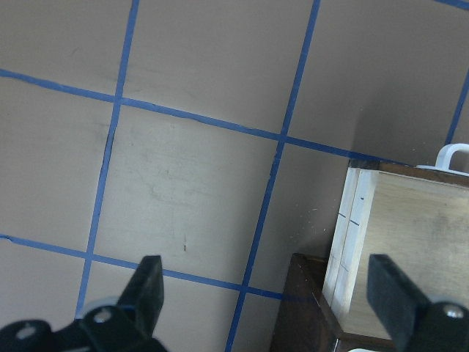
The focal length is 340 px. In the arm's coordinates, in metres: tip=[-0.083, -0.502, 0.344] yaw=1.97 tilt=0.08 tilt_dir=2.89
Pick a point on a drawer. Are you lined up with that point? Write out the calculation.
Drawer: pixel (410, 242)
Spot straight below the gripper: (242, 169)
Error right in the picture ≈ 0.190 m
Error up in the picture ≈ -0.072 m
Picture right, in the arm's axes = (cos(yaw), sin(yaw)) = (cos(1.97), sin(1.97)) = (-0.389, 0.921)
Picture up, in the arm's axes = (-sin(yaw), cos(yaw)) = (-0.921, -0.389)
Move = error right × picture right + error up × picture up = 0.190 × (-0.389, 0.921) + (-0.072) × (-0.921, -0.389) = (-0.008, 0.203) m
New position = tip + move = (-0.083, -0.502) + (-0.008, 0.203) = (-0.091, -0.299) m
Distance to move = √((-0.008)² + 0.203²) = 0.203 m
Lined up (within 0.02 m)? 0.203 ≥ 0.02, so no
